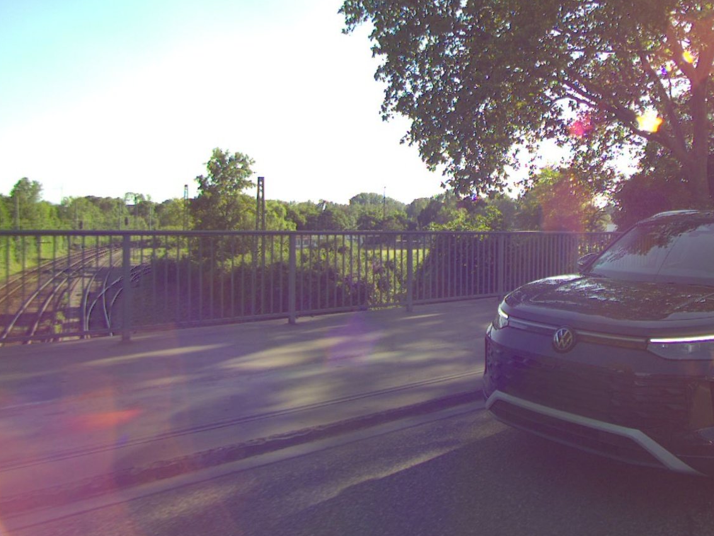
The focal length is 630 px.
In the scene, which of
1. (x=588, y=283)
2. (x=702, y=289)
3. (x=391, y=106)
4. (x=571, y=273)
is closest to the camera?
(x=702, y=289)

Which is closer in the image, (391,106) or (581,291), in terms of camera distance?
(581,291)

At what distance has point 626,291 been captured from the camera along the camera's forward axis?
12.6ft

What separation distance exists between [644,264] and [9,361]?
1526 inches

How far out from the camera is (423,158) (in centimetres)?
1542

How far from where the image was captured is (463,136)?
1541cm

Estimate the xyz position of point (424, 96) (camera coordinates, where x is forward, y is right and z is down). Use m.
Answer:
(16.81, 1.86, -4.52)

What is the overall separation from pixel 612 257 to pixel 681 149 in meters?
16.0

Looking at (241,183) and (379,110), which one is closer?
(379,110)

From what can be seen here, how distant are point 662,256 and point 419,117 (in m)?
12.7

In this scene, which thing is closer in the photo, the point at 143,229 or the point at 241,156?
the point at 143,229

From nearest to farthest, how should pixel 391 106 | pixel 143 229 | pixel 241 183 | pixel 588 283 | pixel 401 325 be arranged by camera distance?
pixel 588 283 < pixel 143 229 < pixel 401 325 < pixel 391 106 < pixel 241 183

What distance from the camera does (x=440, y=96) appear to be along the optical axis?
15.9 metres

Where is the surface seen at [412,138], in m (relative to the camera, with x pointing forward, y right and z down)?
(17.23, 1.56, -3.49)

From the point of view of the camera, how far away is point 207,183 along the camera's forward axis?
6083 cm

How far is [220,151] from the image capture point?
60.8 metres

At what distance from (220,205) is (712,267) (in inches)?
2332

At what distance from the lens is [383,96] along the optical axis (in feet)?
55.4

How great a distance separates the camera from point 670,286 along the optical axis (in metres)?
3.92

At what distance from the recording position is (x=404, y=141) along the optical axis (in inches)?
677

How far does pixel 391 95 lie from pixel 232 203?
148 ft

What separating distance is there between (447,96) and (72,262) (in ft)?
37.3

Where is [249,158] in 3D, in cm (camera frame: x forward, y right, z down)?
(6287, -1055, -1046)
